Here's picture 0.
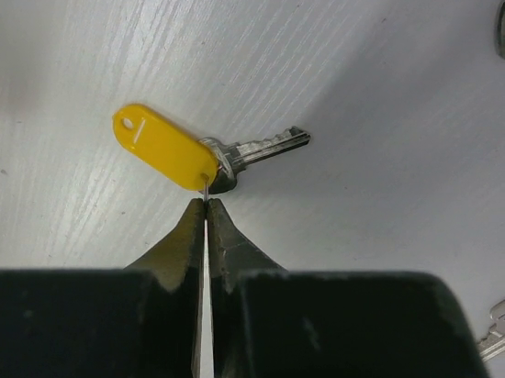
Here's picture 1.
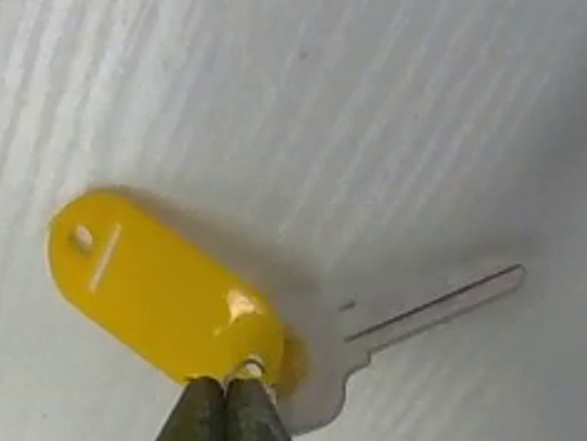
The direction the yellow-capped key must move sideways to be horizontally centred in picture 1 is right.
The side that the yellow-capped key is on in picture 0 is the left.
